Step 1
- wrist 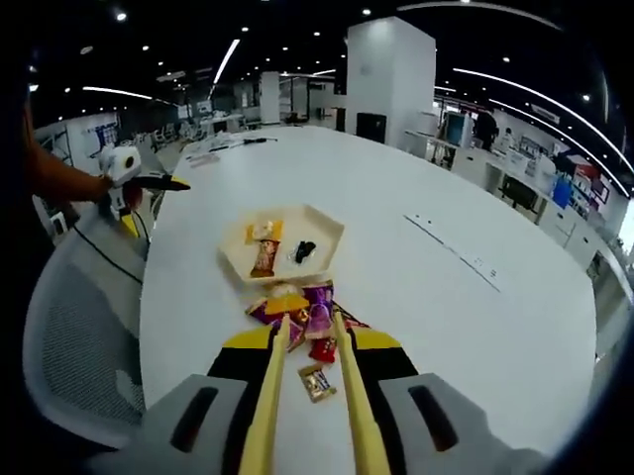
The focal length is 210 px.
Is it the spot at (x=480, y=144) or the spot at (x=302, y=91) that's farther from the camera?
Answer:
spot at (x=302, y=91)
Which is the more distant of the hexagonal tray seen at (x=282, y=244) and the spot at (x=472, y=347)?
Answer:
hexagonal tray seen at (x=282, y=244)
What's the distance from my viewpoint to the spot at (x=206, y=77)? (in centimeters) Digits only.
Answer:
456.7
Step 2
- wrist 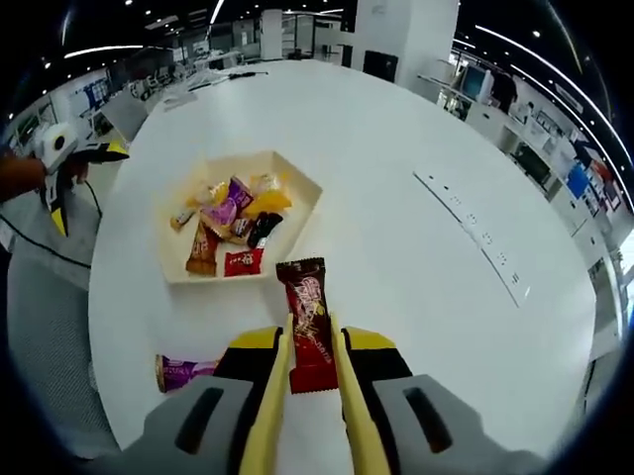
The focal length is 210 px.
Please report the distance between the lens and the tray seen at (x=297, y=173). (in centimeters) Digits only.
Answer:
25.9
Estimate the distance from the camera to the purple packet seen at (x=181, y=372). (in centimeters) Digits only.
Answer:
13.2
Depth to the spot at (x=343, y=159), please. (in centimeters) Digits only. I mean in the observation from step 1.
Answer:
83.0
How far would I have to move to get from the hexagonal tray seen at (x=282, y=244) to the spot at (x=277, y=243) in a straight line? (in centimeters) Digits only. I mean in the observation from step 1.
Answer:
1.3
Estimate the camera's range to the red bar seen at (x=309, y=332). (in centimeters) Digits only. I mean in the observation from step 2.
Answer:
12.8
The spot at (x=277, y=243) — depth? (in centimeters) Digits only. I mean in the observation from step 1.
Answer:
35.9
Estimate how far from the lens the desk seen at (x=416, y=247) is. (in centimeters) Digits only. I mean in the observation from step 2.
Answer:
24.0
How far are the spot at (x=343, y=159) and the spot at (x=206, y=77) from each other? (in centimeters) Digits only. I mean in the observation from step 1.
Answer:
711.0
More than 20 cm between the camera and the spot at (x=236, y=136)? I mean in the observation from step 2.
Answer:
Yep
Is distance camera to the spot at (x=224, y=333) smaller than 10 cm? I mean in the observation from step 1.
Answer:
Nope
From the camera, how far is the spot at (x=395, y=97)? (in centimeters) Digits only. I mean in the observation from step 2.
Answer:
64.1
